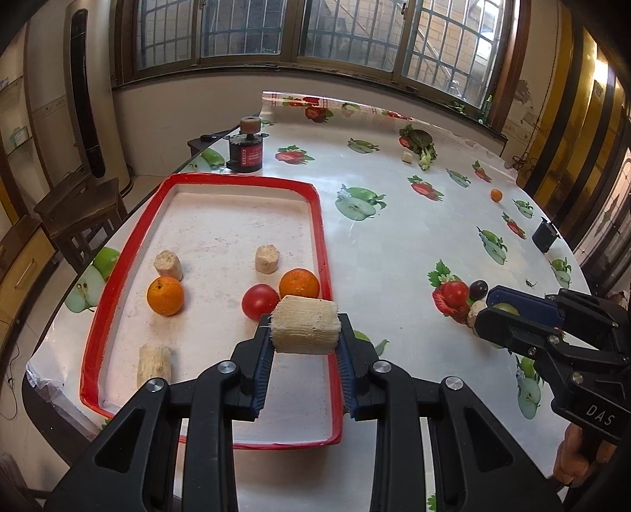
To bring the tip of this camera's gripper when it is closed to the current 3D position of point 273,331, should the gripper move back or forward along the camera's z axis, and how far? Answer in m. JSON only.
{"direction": "back", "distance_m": 0.028}

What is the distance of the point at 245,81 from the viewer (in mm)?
1130

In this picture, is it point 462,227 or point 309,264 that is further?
point 462,227

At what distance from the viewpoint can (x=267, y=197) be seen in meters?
0.33

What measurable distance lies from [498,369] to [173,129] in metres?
1.98

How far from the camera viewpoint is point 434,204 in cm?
39.4

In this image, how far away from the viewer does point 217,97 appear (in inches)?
47.90

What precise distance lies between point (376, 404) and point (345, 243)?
240 millimetres

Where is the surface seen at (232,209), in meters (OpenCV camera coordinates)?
(-0.092, -0.064, 0.303)

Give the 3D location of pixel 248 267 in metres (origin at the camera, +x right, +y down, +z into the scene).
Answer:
(-0.057, 0.009, 0.248)

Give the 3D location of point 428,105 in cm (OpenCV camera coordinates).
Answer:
(70.7, -86.0, 103.5)

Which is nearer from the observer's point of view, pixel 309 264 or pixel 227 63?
pixel 309 264

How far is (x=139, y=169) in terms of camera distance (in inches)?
66.51

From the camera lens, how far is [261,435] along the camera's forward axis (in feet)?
0.48

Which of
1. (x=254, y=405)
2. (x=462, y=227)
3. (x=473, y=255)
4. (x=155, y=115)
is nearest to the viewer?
(x=254, y=405)

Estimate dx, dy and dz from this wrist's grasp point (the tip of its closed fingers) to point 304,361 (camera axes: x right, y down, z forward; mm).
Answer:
(1, 52, 61)

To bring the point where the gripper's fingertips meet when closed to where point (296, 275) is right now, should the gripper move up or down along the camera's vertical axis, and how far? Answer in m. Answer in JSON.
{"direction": "up", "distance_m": 0.020}

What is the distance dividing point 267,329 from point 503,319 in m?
0.12

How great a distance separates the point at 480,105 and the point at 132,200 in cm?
255.9

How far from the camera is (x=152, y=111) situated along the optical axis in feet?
4.21

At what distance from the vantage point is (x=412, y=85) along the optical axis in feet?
3.40

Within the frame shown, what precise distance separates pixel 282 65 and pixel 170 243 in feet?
4.54

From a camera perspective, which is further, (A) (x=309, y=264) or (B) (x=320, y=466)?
(A) (x=309, y=264)

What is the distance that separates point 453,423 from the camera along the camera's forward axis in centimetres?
4.7

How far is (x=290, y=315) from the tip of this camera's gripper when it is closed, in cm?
2.3

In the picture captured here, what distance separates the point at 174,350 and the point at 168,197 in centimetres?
21.3

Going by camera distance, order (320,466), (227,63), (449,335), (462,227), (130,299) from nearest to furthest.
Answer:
1. (320,466)
2. (130,299)
3. (449,335)
4. (462,227)
5. (227,63)
